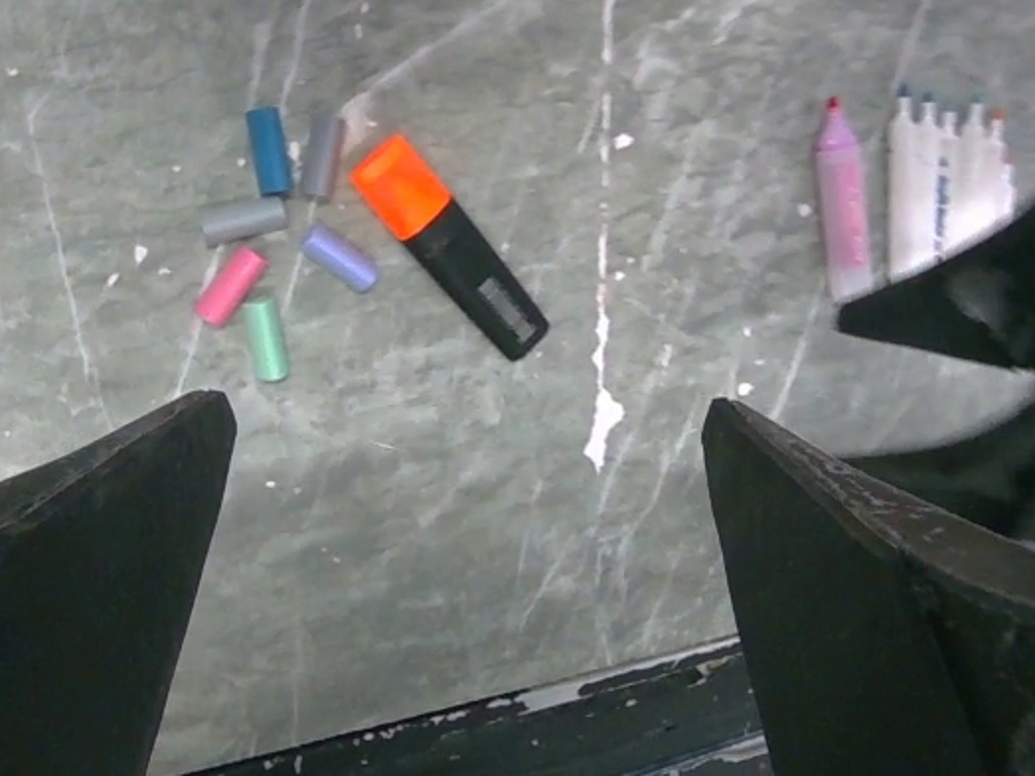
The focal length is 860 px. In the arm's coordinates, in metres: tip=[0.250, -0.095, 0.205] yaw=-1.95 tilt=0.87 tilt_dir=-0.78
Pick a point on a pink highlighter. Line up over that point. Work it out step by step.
Pink highlighter: pixel (838, 153)
Going straight down, the gripper lands at: (276, 303)
Offset right in the image ≈ 0.268 m
Offset up in the image ≈ 0.067 m
Image right, in the arm's axes = (cos(yaw), sin(yaw)) = (cos(-1.95), sin(-1.95)) = (-0.370, -0.929)
Image up, in the arm's axes = (-sin(yaw), cos(yaw)) = (0.929, -0.370)
Move = offset right * image right + offset up * image up = 0.268 * (-0.370, -0.929) + 0.067 * (0.929, -0.370) = (-0.037, -0.274) m
Goal = tip + move = (0.250, -0.095) + (-0.037, -0.274) = (0.213, -0.369) m
Distance to move = sqrt((-0.037)^2 + (-0.274)^2) = 0.276 m
Lined up before the move (within 0.02 m)? 0.276 >= 0.02, so no
